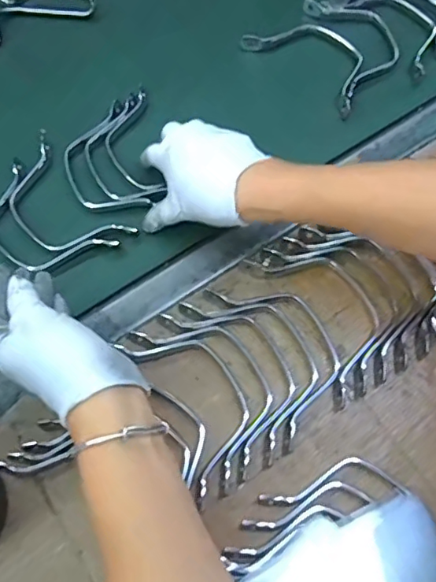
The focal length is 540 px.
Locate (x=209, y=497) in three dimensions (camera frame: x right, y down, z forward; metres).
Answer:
(-0.007, 0.156, 0.421)

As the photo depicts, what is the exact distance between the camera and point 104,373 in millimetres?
327

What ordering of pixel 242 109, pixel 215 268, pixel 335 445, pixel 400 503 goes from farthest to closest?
pixel 242 109, pixel 215 268, pixel 335 445, pixel 400 503

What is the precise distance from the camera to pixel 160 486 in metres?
0.317

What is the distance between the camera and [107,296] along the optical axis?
0.474 metres

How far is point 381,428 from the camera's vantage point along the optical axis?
1.435ft

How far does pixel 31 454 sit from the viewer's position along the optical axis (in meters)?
0.417

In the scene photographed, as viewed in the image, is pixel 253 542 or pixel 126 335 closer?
pixel 253 542

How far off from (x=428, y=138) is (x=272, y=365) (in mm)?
283

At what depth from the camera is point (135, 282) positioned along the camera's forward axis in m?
0.482

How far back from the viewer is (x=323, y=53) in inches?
22.44

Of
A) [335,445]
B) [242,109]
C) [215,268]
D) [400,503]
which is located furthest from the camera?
[242,109]

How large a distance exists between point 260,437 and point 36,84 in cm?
42.7

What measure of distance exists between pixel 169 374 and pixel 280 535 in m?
0.144

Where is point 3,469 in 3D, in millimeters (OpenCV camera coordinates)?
(-163, 135, 416)

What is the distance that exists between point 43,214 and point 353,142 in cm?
30.7

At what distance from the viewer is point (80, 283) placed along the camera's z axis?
468 millimetres

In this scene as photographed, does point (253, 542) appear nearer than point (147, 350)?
Yes

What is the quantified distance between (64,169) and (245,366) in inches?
10.13

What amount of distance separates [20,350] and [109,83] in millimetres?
339

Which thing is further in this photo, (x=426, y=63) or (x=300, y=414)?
(x=426, y=63)

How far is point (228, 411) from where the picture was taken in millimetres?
438

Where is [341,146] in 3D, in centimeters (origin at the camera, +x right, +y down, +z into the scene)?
(12.1, -14.2, 52.8)
